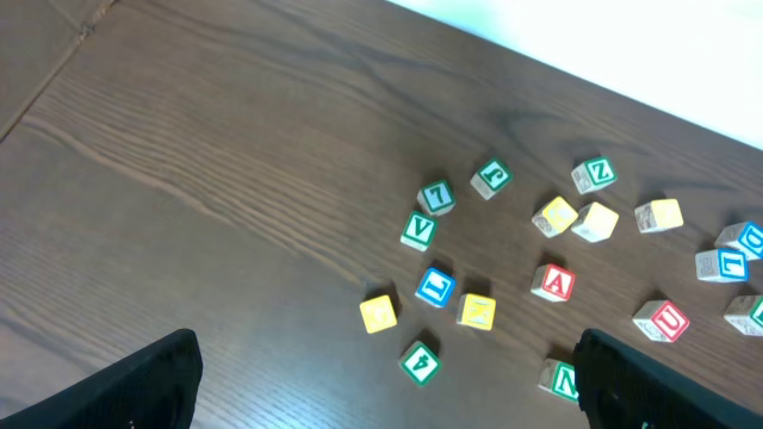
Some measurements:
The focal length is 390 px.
Judging by the image, how wide do you think the yellow-topped cube at (554,218) is?
About 4 centimeters.
Tell me the width of the blue cube at (438,284) in the real world.
About 3 centimeters.
width of the yellow cube at (377,310)?
About 3 centimeters.
